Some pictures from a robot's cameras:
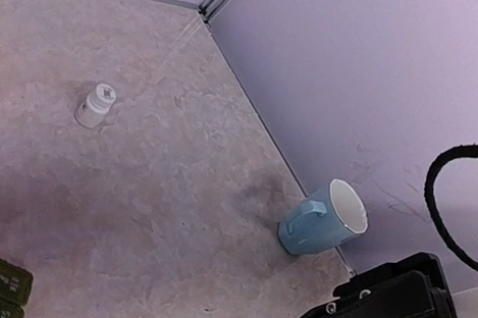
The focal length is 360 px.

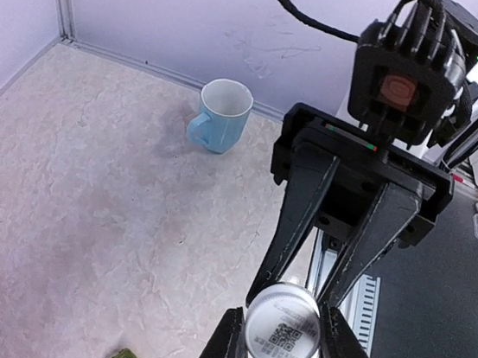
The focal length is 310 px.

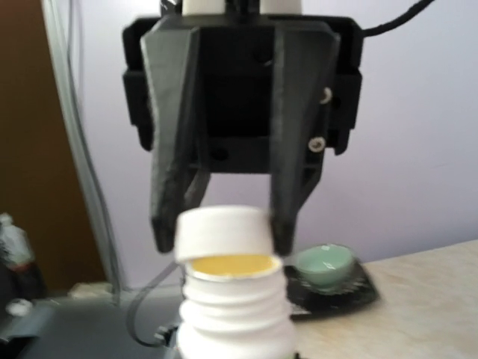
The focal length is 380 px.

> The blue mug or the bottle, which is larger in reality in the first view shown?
The blue mug.
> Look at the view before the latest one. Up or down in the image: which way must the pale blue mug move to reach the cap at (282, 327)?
Down.
